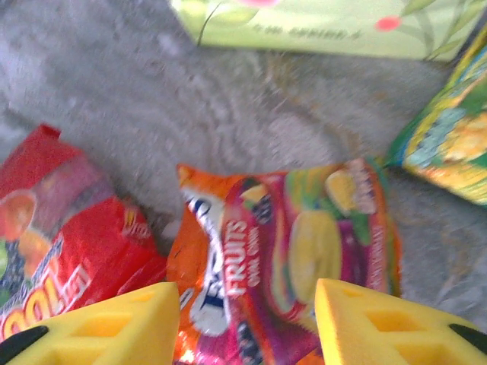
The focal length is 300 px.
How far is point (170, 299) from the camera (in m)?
0.08
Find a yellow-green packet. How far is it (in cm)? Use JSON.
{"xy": [449, 137], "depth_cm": 17.0}
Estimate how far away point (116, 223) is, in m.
0.19
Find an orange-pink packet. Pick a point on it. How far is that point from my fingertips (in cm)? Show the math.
Where the fingertips would meet: at (247, 295), depth ≈ 9.3 cm
Orange-pink packet: at (289, 259), depth ≈ 16.7 cm
Forward = object depth − fingertip depth = 16.7 − 9.3 = 7.4 cm
Right of the fingertips ≈ 2.4 cm
Down from the fingertips ≈ 0.8 cm
Total distance = √(forward² + right² + down²) = √(7.4² + 2.4² + 0.8²) = 7.8 cm
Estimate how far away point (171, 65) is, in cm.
27.7
